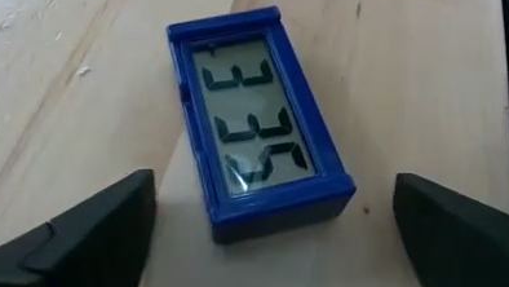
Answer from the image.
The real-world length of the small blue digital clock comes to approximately 6.0 centimetres.
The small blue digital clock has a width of 3.2 centimetres.
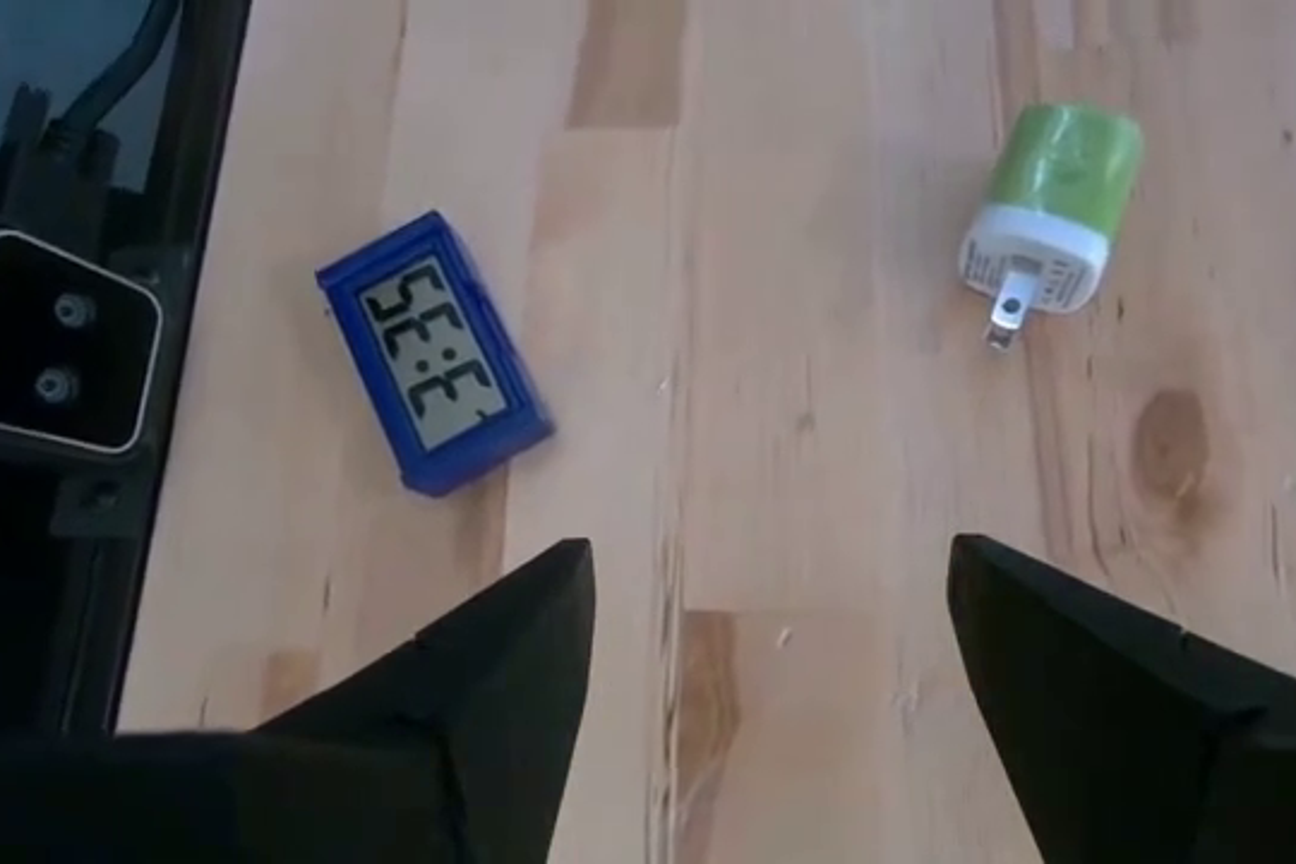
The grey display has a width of 2.2 centimetres.
